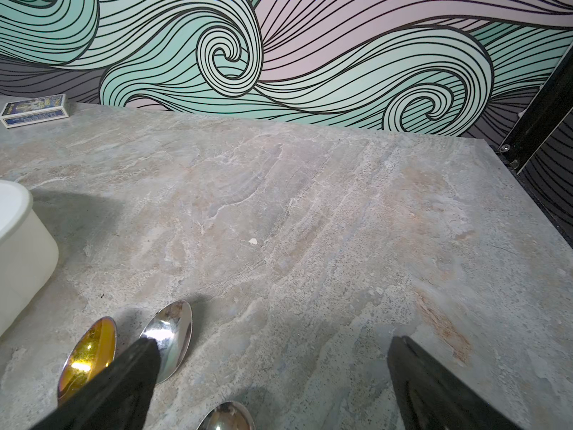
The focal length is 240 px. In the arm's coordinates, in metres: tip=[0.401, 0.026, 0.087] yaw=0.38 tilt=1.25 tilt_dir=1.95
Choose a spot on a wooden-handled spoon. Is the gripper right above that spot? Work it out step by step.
Wooden-handled spoon: pixel (227, 415)
Going straight down, the gripper lands at: (267, 396)
Gap right in the picture ≈ -0.023 m
Gap up in the picture ≈ -0.010 m
Picture right, in the arm's axes = (cos(yaw), sin(yaw)) = (cos(0.38), sin(0.38)) = (0.929, 0.371)
Picture up, in the arm's axes = (-sin(yaw), cos(yaw)) = (-0.371, 0.929)
Move = gap right · picture right + gap up · picture up = -0.023 · (0.929, 0.371) + (-0.010) · (-0.371, 0.929) = (-0.018, -0.018) m
New position = tip + move = (0.401, 0.026) + (-0.018, -0.018) = (0.383, 0.008) m
Distance to move = √((-0.018)² + (-0.018)²) = 0.025 m
Lined up (within 0.02 m)? 0.025 ≥ 0.02, so no
